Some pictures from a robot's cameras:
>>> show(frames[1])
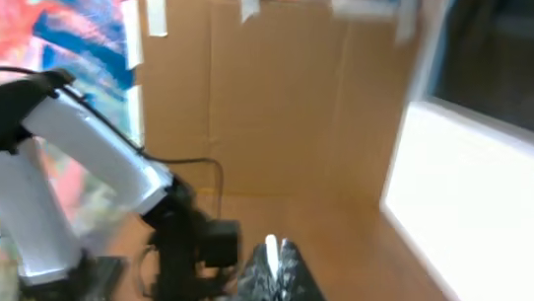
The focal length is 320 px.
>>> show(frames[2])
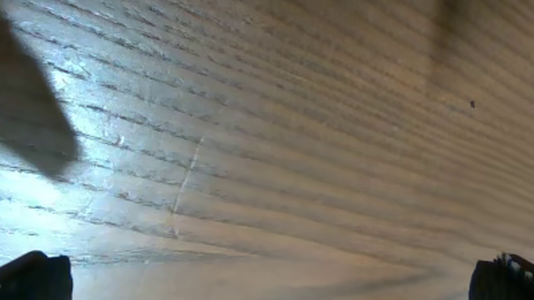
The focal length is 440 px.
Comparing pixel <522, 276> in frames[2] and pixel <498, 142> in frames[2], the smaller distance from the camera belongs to pixel <522, 276> in frames[2].
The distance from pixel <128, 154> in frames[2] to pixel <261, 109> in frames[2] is 3.5 cm.
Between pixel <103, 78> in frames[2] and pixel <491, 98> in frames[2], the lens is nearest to pixel <103, 78> in frames[2].
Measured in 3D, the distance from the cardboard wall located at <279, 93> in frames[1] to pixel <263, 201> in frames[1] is 34.2 cm.
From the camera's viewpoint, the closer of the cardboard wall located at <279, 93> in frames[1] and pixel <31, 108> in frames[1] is pixel <31, 108> in frames[1].
